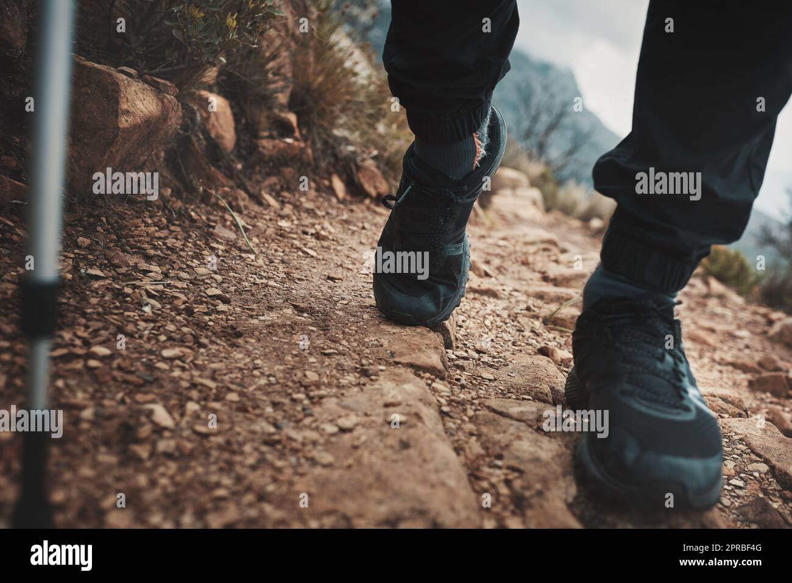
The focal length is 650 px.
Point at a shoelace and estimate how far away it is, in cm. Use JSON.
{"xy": [649, 353], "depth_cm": 60.0}
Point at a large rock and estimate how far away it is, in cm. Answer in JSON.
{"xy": [390, 461], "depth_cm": 52.5}
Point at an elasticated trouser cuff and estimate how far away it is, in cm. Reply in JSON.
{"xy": [644, 262], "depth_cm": 60.1}
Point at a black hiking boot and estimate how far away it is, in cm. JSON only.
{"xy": [429, 237], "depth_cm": 74.5}
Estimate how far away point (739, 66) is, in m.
0.54
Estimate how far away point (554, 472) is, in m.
0.57
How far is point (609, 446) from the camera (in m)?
0.56
